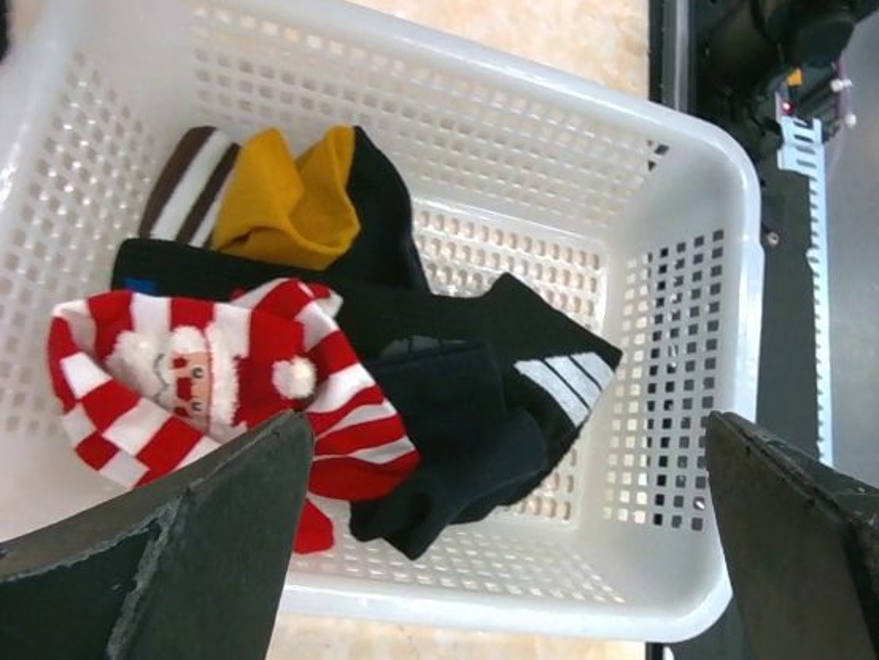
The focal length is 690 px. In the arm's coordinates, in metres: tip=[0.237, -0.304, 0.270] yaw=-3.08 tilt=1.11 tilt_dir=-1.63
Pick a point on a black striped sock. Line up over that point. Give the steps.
Black striped sock: pixel (523, 376)
Spot straight below the gripper: (408, 470)
Gap right in the image ≈ 0.060 m
Gap up in the image ≈ 0.051 m
Image right, in the arm's axes = (cos(yaw), sin(yaw)) = (cos(-3.08), sin(-3.08)) = (-0.998, -0.062)
Image up, in the arm's axes = (-sin(yaw), cos(yaw)) = (0.062, -0.998)
Move = gap right × image right + gap up × image up = 0.060 × (-0.998, -0.062) + 0.051 × (0.062, -0.998) = (-0.057, -0.055) m
Target = tip + move = (0.237, -0.304) + (-0.057, -0.055) = (0.180, -0.359) m
Length of the move = √((-0.057)² + (-0.055)²) = 0.079 m
Lined up to begin with (within 0.02 m)? 0.079 ≥ 0.02, so no
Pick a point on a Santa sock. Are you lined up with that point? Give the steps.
Santa sock: pixel (204, 382)
Spot straight below the gripper: (408, 470)
Gap right in the image ≈ -0.090 m
Gap up in the image ≈ 0.035 m
Image right, in the arm's axes = (cos(yaw), sin(yaw)) = (cos(-3.08), sin(-3.08)) = (-0.998, -0.062)
Image up, in the arm's axes = (-sin(yaw), cos(yaw)) = (0.062, -0.998)
Move = gap right × image right + gap up × image up = -0.090 × (-0.998, -0.062) + 0.035 × (0.062, -0.998) = (0.092, -0.029) m
Target = tip + move = (0.237, -0.304) + (0.092, -0.029) = (0.329, -0.333) m
Length of the move = √(0.092² + (-0.029)²) = 0.096 m
Lined up (within 0.02 m)? 0.096 ≥ 0.02, so no
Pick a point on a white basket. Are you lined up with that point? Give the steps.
White basket: pixel (712, 153)
Spot straight below the gripper: (408, 470)
Gap right in the image ≈ 0.154 m
Gap up in the image ≈ 0.171 m
Image right, in the arm's axes = (cos(yaw), sin(yaw)) = (cos(-3.08), sin(-3.08)) = (-0.998, -0.062)
Image up, in the arm's axes = (-sin(yaw), cos(yaw)) = (0.062, -0.998)
Move = gap right × image right + gap up × image up = 0.154 × (-0.998, -0.062) + 0.171 × (0.062, -0.998) = (-0.143, -0.180) m
Target = tip + move = (0.237, -0.304) + (-0.143, -0.180) = (0.094, -0.484) m
Length of the move = √((-0.143)² + (-0.180)²) = 0.230 m
Lined up (within 0.02 m)? 0.230 ≥ 0.02, so no
